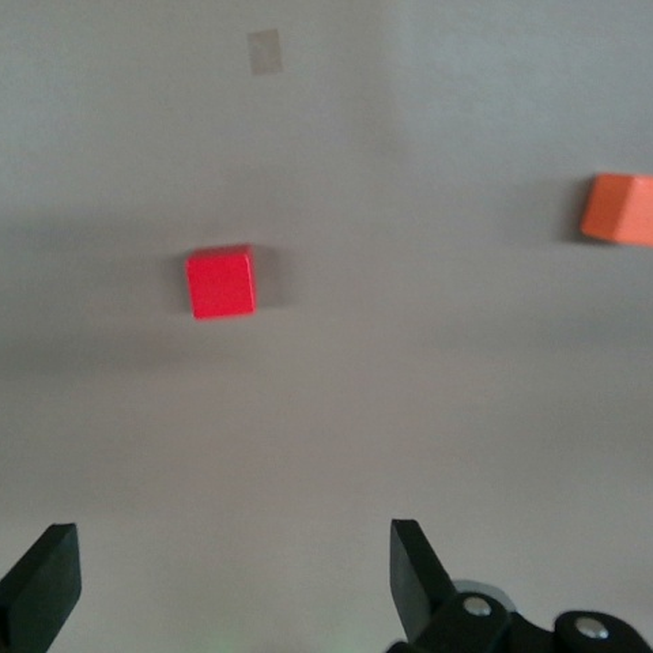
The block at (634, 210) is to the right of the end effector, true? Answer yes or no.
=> yes
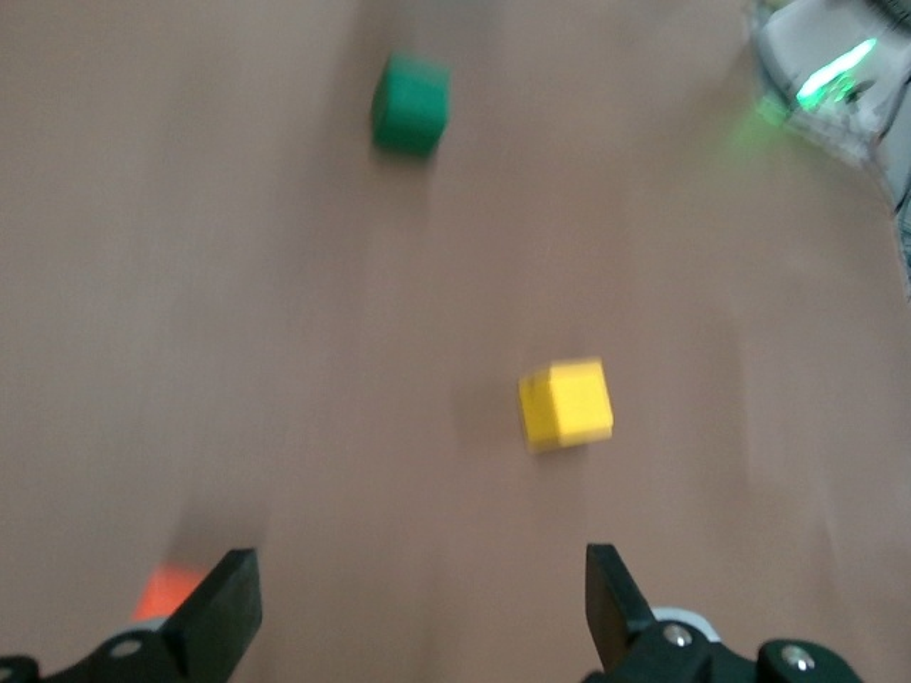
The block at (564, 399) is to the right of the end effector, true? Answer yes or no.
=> yes
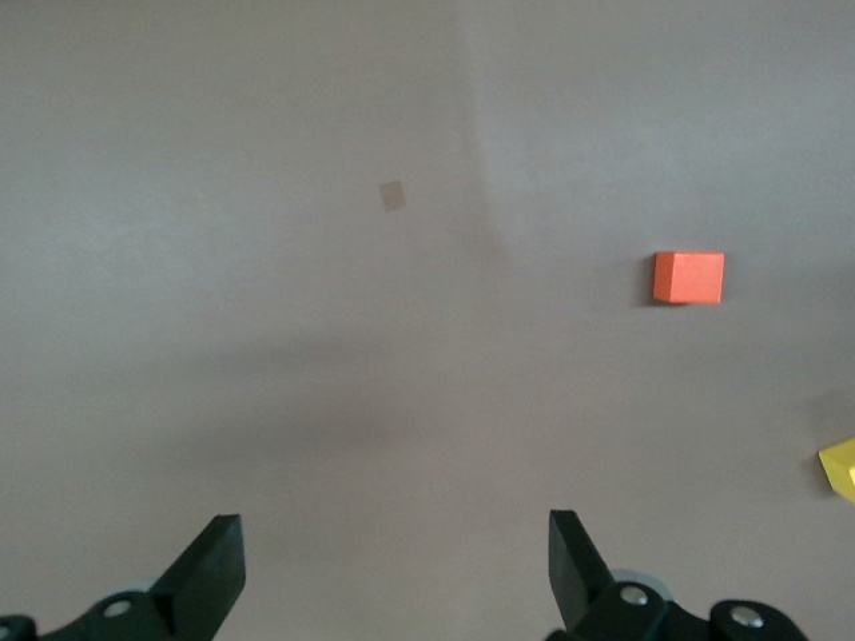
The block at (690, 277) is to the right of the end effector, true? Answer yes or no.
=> yes
